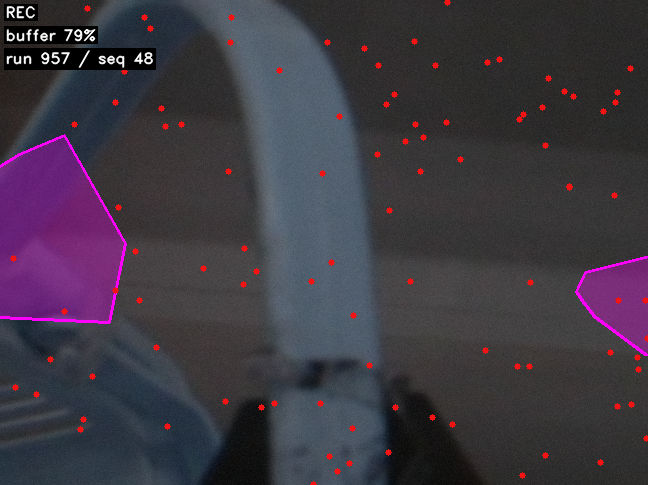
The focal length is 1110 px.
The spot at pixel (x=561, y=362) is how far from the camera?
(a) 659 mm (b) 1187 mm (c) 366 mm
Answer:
a
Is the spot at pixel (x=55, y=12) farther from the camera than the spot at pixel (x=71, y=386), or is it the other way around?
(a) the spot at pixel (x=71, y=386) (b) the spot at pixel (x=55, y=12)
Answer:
b
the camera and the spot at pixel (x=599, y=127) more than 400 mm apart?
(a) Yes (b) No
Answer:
a
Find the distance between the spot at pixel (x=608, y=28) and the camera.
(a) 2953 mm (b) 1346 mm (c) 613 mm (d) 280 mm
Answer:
c
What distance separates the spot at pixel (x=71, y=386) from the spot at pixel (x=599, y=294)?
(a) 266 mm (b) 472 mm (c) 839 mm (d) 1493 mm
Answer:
b
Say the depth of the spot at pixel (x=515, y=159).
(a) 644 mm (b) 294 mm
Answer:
a
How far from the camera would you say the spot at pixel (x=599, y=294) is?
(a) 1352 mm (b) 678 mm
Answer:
b
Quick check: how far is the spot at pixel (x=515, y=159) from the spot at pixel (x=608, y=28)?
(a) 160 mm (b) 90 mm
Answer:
b
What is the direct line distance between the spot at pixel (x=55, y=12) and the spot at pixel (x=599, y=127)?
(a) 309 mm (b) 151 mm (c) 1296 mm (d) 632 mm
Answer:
a
